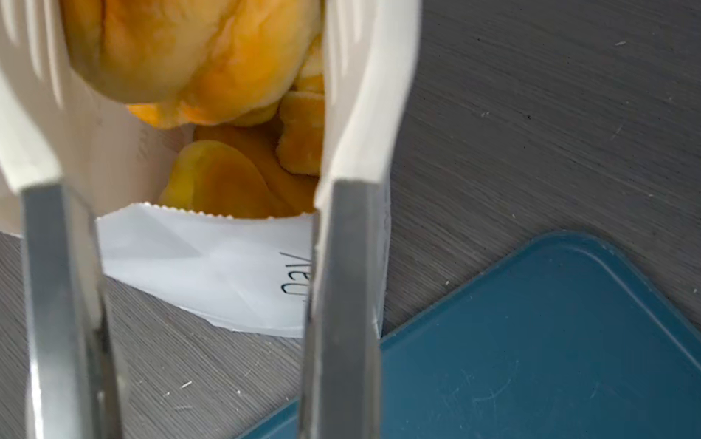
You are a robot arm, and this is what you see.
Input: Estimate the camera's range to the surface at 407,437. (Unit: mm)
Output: 340 millimeters, roughly.
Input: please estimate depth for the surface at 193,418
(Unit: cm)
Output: About 35.3 centimeters from the camera.
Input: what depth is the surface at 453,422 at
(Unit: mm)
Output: Looks like 342 millimeters.
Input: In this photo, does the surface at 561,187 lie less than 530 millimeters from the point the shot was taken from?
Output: Yes.
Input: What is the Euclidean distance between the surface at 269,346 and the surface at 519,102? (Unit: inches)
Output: Somewhere around 9.8 inches.
